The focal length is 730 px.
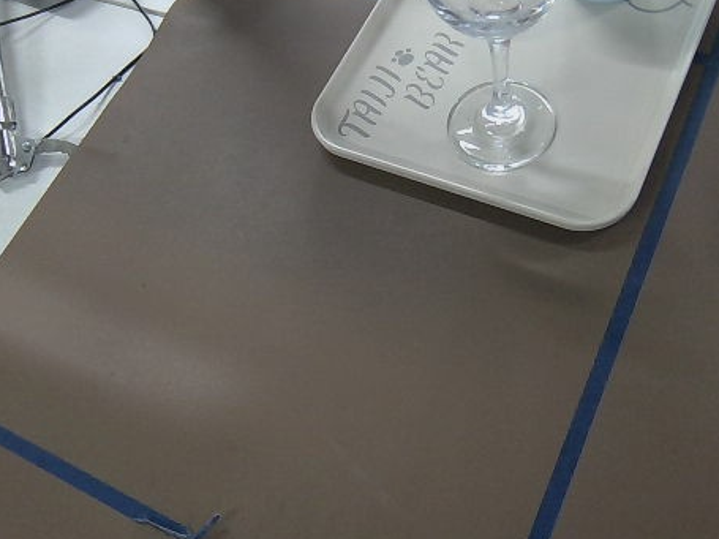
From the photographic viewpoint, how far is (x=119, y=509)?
0.42m

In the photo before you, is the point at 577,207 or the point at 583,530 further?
the point at 577,207

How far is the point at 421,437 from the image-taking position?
40.3 cm

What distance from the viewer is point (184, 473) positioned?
422mm

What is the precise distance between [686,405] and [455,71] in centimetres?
26.7

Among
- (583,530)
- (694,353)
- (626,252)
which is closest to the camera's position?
(583,530)

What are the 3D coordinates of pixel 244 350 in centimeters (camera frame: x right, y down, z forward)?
(-7.0, 4.9, 44.9)

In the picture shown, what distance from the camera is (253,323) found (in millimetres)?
456

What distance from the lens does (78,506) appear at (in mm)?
426

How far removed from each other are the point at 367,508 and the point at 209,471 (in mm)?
94

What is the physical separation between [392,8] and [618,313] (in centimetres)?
28.3

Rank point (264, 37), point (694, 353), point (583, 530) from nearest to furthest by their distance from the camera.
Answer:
point (583, 530), point (694, 353), point (264, 37)

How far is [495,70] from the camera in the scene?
431 millimetres

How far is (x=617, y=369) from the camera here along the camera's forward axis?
1.304 feet

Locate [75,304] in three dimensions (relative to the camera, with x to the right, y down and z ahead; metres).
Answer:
(-0.187, 0.023, 0.488)

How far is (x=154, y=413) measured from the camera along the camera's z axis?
44.2 centimetres

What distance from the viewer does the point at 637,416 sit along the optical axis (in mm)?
384

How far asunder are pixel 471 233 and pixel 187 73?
0.854ft

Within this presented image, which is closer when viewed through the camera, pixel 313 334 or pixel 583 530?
pixel 583 530

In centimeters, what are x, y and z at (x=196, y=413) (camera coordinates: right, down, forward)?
(-9.6, 8.5, 43.6)

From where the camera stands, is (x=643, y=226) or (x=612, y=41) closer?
(x=643, y=226)

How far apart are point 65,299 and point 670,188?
1.284 feet

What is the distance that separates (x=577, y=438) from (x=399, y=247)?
0.15 m
